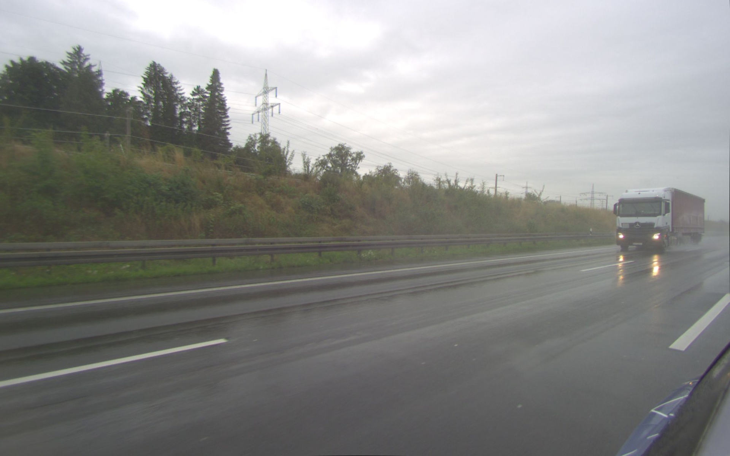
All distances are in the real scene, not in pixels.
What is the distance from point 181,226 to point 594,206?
57.1 metres

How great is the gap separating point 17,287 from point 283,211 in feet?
37.2

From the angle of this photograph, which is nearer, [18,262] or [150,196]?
[18,262]

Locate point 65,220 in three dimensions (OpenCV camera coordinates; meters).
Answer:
(-9.88, -0.12, 12.67)

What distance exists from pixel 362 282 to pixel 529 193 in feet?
120

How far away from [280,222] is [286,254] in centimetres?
424

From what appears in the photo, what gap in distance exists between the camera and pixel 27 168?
1294 cm

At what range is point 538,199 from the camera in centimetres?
4138

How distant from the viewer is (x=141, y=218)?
558 inches

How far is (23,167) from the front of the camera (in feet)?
42.0

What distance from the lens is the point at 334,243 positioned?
14493 millimetres

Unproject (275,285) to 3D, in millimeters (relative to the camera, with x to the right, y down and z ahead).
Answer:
(-1899, 1340, 8503)

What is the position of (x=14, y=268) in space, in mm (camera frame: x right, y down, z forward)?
(-9649, 1198, 10534)

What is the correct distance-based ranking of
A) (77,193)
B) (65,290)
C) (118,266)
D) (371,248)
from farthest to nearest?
(371,248) → (77,193) → (118,266) → (65,290)

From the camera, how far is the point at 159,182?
15.7 meters

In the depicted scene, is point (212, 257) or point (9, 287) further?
point (212, 257)

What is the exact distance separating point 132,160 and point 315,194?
8.76m

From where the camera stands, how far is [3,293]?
825 cm

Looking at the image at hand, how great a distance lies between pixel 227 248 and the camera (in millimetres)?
11810

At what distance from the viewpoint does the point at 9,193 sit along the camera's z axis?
1267cm

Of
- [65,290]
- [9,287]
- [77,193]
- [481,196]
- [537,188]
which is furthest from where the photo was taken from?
[537,188]

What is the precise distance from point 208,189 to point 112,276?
895cm

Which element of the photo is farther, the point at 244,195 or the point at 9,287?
the point at 244,195
